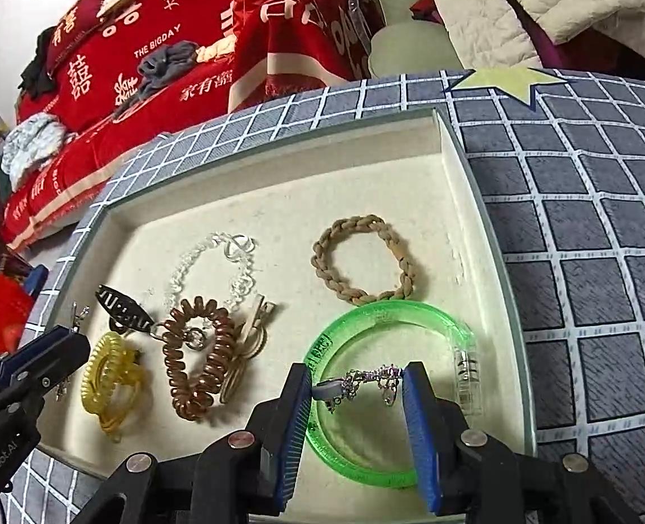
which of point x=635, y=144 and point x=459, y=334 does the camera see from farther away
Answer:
Point x=635, y=144.
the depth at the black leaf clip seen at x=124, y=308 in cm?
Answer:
19 centimeters.
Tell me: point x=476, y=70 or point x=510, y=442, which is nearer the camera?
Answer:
Point x=510, y=442.
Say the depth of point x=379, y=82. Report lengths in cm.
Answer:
31 centimeters.
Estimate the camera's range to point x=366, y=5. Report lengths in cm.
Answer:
109 centimeters.
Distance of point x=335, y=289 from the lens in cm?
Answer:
17 centimeters.
